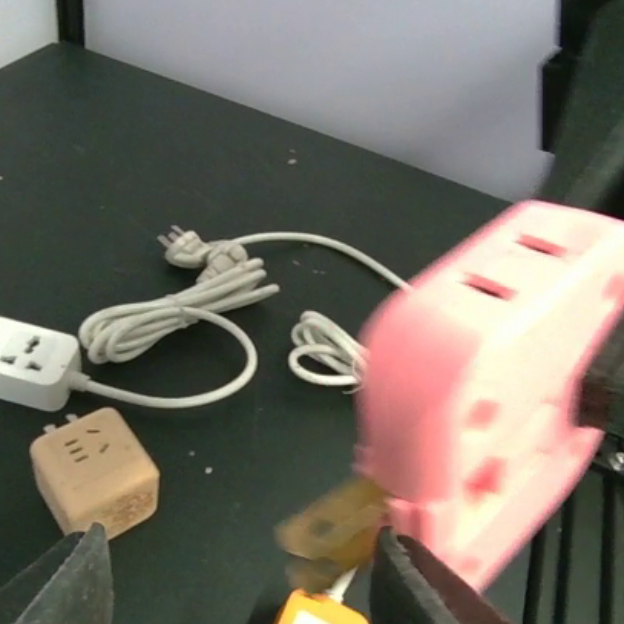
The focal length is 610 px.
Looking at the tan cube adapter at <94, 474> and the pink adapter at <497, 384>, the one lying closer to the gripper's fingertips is the pink adapter.
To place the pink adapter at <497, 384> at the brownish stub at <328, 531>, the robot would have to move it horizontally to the left in the image.
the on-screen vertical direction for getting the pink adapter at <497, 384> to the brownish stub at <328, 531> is down
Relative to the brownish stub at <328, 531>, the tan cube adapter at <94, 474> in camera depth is farther.
